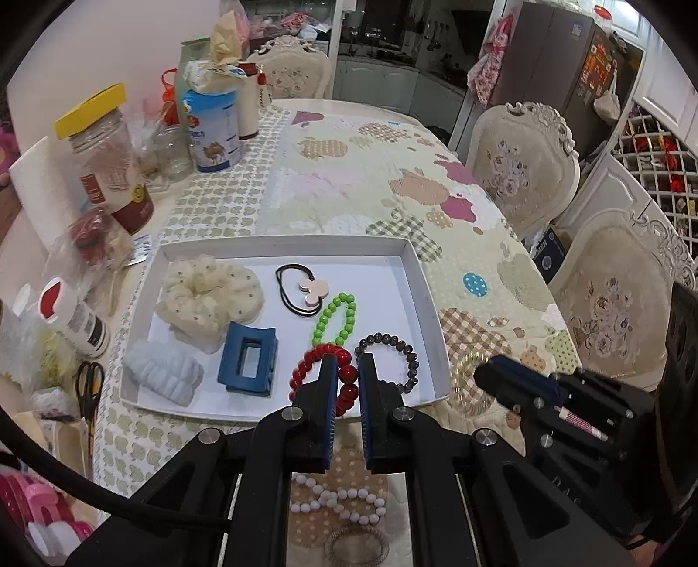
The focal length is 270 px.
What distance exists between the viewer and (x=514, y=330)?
1.051 feet

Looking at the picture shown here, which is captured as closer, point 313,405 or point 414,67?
point 313,405

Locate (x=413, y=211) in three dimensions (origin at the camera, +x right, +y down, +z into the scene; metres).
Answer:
(0.110, -0.138, 0.431)

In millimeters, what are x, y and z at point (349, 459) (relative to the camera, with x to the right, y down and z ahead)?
(1, 156, 217)

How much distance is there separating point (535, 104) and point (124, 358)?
1.154 meters

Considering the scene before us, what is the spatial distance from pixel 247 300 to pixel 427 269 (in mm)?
235

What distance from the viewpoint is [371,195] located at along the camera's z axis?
443mm

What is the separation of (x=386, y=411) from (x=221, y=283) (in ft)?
0.820

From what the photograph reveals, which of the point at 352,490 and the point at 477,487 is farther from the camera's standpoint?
the point at 352,490

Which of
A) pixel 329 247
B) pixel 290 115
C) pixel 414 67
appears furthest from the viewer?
pixel 414 67

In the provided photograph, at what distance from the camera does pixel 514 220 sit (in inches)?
29.35

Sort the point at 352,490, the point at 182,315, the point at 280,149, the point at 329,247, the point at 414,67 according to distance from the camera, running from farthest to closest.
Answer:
the point at 414,67 → the point at 280,149 → the point at 329,247 → the point at 182,315 → the point at 352,490

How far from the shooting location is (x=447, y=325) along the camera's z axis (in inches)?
12.17

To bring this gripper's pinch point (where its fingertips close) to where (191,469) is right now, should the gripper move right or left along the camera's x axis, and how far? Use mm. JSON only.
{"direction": "left", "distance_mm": 41}

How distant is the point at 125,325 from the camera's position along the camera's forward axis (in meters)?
0.250

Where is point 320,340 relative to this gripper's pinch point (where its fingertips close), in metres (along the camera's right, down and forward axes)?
(-0.029, 0.014, 0.142)

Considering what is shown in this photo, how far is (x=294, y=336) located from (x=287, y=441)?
0.215 meters

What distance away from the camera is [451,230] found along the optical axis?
0.418m

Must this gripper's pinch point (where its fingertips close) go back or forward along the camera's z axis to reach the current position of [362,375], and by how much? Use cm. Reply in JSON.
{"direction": "back", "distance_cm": 2.5}

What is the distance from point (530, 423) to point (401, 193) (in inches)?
17.07

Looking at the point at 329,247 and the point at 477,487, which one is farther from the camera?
the point at 329,247

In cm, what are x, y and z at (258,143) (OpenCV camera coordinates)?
(-20.7, -34.1, 52.0)

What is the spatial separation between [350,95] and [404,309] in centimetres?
324.5

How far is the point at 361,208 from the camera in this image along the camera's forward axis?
416mm

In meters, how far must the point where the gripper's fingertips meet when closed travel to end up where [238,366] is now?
0.150

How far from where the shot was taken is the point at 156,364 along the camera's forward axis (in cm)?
20.1

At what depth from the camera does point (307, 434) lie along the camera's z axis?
0.236ft
